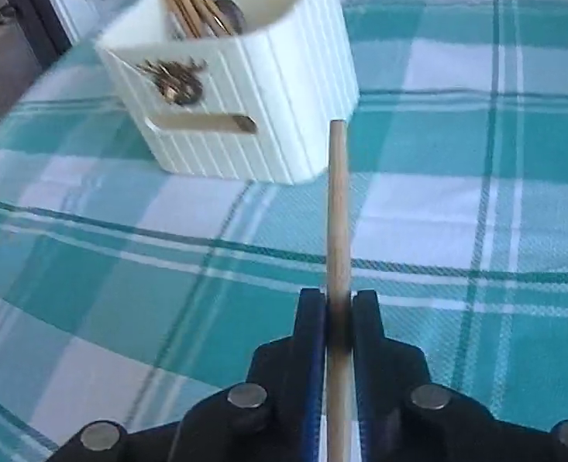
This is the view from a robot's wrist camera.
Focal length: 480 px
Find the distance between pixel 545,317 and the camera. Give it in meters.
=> 0.228 m
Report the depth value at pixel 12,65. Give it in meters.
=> 1.041 m
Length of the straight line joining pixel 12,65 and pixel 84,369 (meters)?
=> 1.072 m
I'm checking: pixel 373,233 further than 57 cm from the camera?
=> nope
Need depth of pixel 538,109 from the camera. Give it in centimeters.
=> 32.1 cm
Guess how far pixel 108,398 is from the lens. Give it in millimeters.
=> 274 mm
